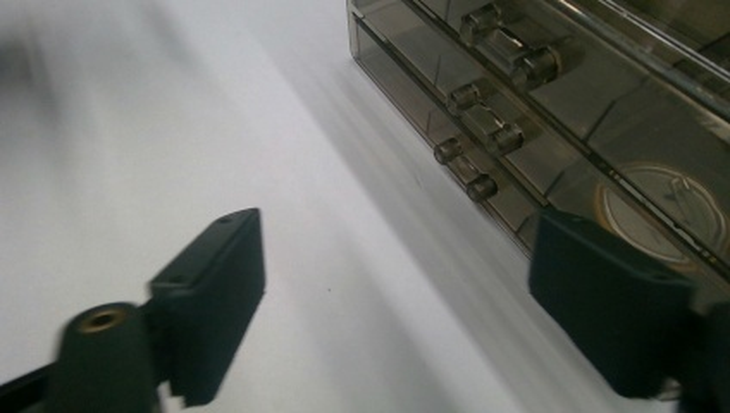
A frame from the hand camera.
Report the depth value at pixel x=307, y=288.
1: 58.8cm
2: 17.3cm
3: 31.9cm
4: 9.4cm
2: 17.3cm
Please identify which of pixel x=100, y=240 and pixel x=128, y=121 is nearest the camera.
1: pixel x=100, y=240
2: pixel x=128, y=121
1: pixel x=100, y=240
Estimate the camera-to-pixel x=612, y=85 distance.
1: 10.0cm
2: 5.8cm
1: 10.0cm
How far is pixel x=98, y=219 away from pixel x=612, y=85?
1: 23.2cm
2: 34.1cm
1: 23.2cm
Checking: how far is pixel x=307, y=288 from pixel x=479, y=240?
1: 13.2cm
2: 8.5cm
2: 8.5cm
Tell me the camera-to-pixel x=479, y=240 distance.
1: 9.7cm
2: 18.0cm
2: 18.0cm
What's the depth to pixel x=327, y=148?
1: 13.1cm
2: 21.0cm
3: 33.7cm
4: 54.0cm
2: 21.0cm
